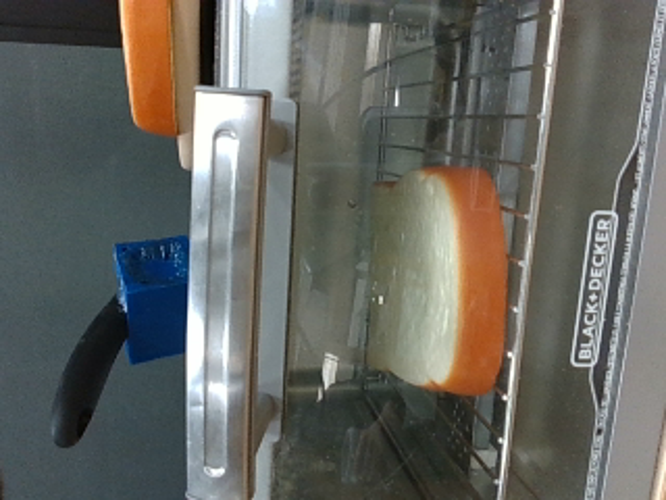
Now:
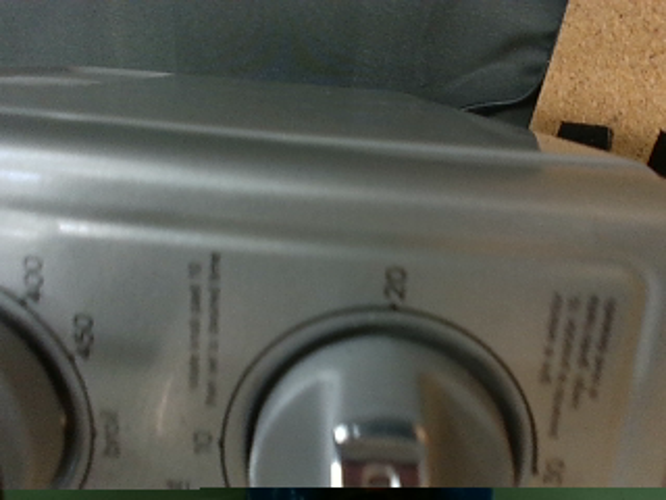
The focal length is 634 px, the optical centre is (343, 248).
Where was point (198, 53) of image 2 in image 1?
out of view
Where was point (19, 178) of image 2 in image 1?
out of view
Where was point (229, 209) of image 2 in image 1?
out of view
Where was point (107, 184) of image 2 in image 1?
out of view
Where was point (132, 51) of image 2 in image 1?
out of view
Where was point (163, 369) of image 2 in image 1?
out of view
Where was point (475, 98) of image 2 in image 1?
out of view
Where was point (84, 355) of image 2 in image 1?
out of view
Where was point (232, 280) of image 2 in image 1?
out of view
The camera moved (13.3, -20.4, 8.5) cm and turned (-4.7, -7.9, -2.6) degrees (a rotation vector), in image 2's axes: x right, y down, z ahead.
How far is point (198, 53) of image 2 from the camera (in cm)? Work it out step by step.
Match in image 1: out of view, so can't triangulate
Estimated depth ≈ 34.8 cm
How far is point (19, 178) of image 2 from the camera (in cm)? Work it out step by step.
Match in image 1: out of view, so can't triangulate
Estimated depth ≈ 8.1 cm
